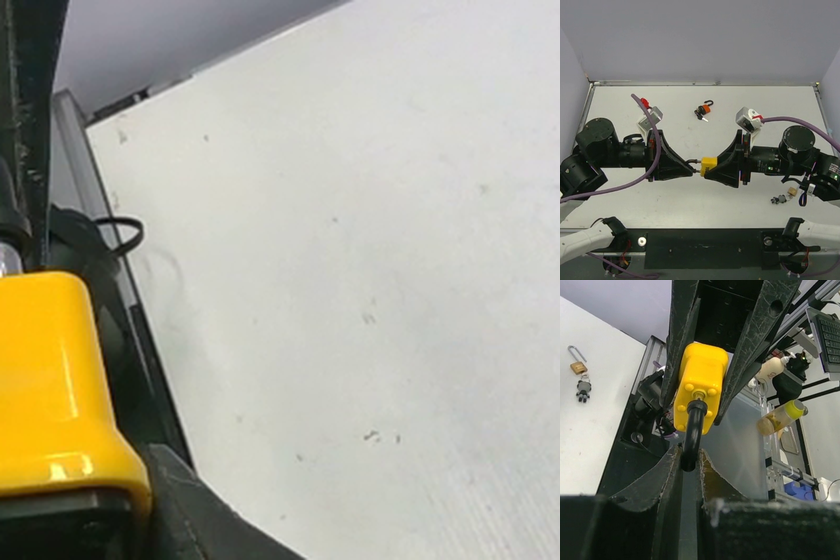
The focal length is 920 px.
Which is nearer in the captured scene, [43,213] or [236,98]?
[43,213]

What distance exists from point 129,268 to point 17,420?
1.934 feet

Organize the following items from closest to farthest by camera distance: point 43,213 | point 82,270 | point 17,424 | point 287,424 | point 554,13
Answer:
point 17,424, point 43,213, point 82,270, point 287,424, point 554,13

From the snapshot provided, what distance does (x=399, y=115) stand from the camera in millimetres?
716

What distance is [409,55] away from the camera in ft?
2.447

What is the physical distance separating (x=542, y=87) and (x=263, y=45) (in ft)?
0.724

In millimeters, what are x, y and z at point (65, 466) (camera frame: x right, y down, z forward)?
(-25, 22, 107)

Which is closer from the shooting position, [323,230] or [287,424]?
[287,424]

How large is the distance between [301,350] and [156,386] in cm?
9.9

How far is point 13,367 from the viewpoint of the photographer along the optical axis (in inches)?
4.42

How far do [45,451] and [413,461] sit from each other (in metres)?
0.477

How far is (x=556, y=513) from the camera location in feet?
1.754

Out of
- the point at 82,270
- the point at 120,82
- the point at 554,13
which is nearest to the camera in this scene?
the point at 82,270

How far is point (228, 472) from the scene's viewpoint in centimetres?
58.3

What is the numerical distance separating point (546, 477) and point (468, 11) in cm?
37.5

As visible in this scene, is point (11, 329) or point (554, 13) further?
point (554, 13)

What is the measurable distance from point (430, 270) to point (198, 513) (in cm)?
53.9

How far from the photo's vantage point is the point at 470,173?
2.207 feet

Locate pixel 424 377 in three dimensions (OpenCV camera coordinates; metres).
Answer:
(0.084, 0.061, 0.594)

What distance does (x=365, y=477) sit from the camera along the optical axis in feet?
1.851

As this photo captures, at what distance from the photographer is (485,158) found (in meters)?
0.677

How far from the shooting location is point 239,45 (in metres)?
0.841

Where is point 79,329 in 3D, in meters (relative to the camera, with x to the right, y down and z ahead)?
(-0.026, 0.006, 0.118)
